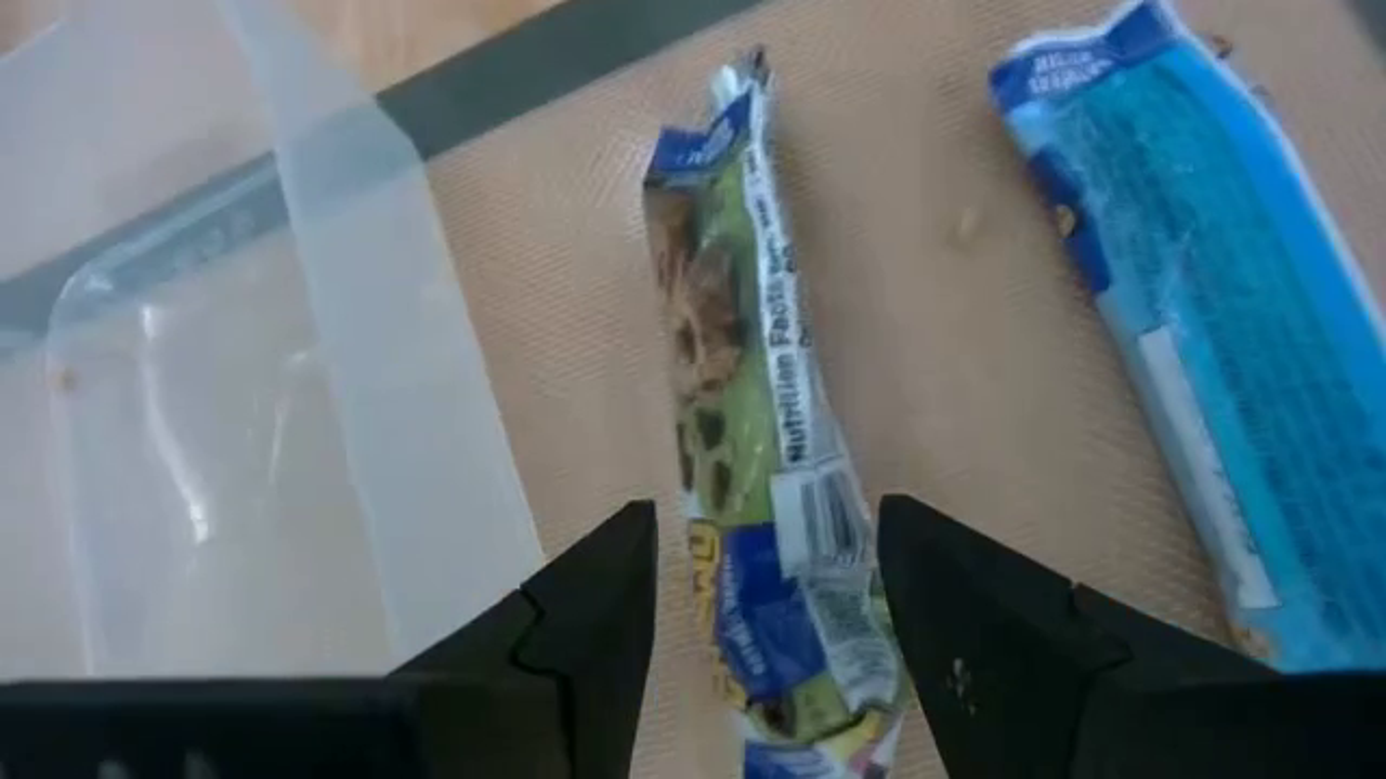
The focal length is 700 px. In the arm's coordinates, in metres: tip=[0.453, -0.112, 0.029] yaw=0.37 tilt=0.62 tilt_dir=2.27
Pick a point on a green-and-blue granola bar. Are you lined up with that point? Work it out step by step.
Green-and-blue granola bar: at (756, 412)
Where the gripper would land if lowered straight down: (769, 520)
Error right in the picture ~ -0.001 m
Error up in the picture ~ 0.019 m
Picture right, in the arm's axes = (cos(yaw), sin(yaw)) = (cos(0.37), sin(0.37)) = (0.932, 0.362)
Picture up, in the arm's axes = (-sin(yaw), cos(yaw)) = (-0.362, 0.932)
Move = error right * picture right + error up * picture up = -0.001 * (0.932, 0.362) + 0.019 * (-0.362, 0.932) = (-0.008, 0.017) m
Goal = tip + move = (0.453, -0.112) + (-0.008, 0.017) = (0.445, -0.095) m
Length of the move = sqrt((-0.008)**2 + 0.017**2) = 0.019 m
Lined up (within 0.02 m)? 0.019 < 0.02, so yes
